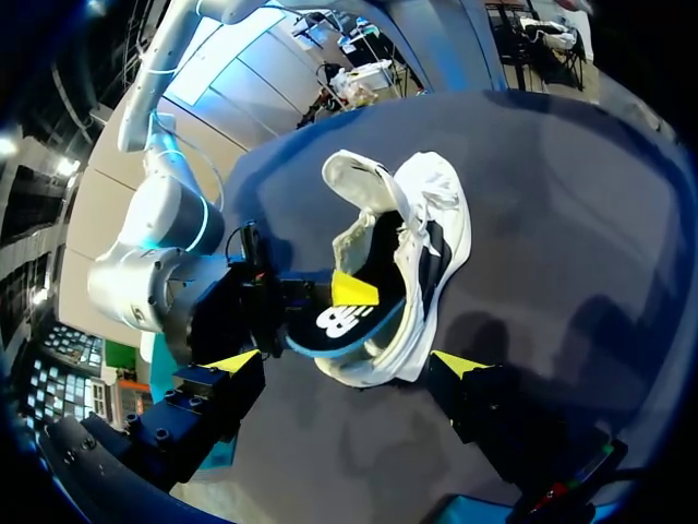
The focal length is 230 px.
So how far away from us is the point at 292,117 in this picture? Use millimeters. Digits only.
2160
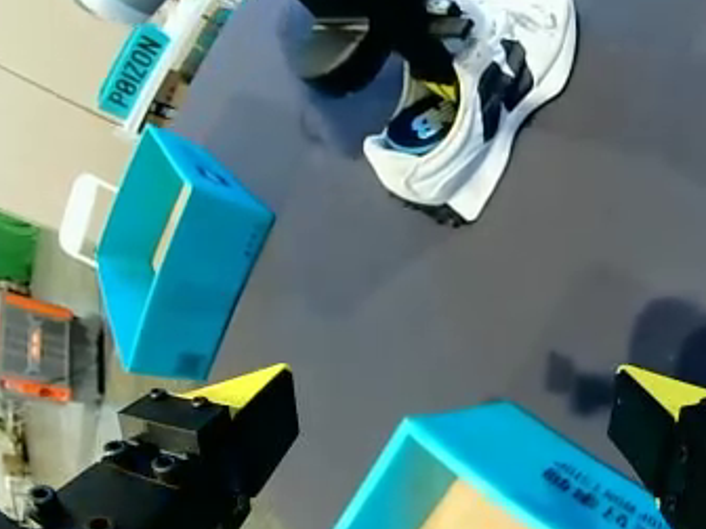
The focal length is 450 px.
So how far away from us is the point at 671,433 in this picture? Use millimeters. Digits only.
66
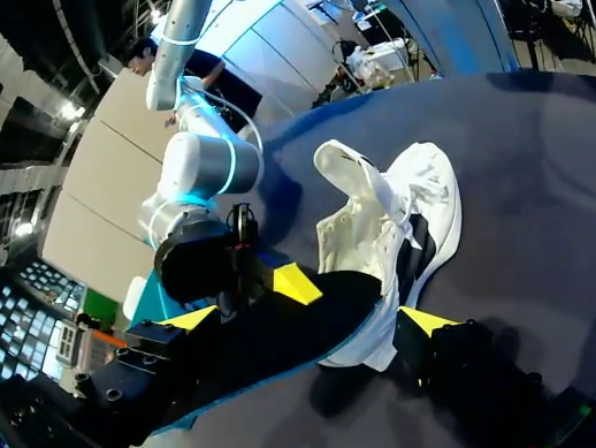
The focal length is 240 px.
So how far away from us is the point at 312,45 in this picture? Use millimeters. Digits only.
2265
